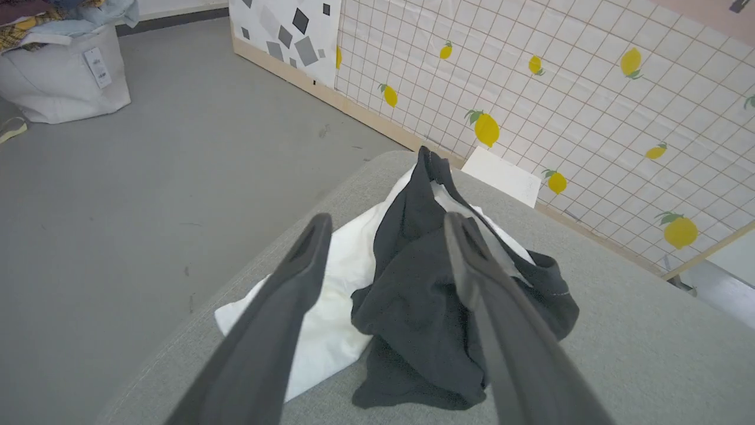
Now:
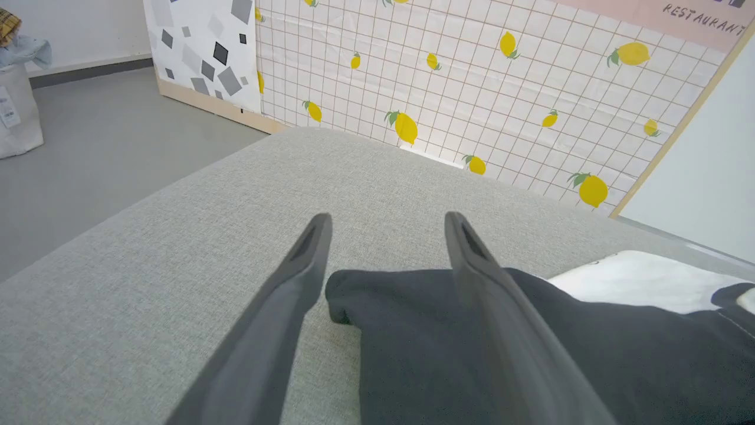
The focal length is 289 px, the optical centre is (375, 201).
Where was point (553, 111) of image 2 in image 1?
[663, 143]
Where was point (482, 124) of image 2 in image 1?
[576, 141]
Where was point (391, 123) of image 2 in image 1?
[472, 122]
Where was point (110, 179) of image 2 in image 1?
[192, 147]
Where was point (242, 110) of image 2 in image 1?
[314, 81]
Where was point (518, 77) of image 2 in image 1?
[632, 99]
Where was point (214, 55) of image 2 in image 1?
[294, 22]
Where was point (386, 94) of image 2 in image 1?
[472, 91]
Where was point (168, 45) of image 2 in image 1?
[247, 4]
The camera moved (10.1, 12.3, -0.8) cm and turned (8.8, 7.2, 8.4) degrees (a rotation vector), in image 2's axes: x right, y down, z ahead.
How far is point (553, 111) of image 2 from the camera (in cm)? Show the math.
In image 1: (663, 143)
Lens distortion: too large to triangulate
Depth by eye: about 77.8 cm
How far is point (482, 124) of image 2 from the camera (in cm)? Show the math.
In image 1: (576, 141)
Lens distortion: small
With the camera's turn undone = (576, 141) rotated by (-8.8, -7.2, -8.4) degrees = (516, 165)
Disparity in y = 165 - 124 = 41 px
Pixels from centre = 165 - 201 = -36 px
Depth = (focal length * move down - pixels from centre * move ahead) / disparity = (289 * 12.3 - (-36) * (-0.8)) / 41 = (3554.7 - 28.8) / 41 = 3525.9 / 41 = 86.0 cm
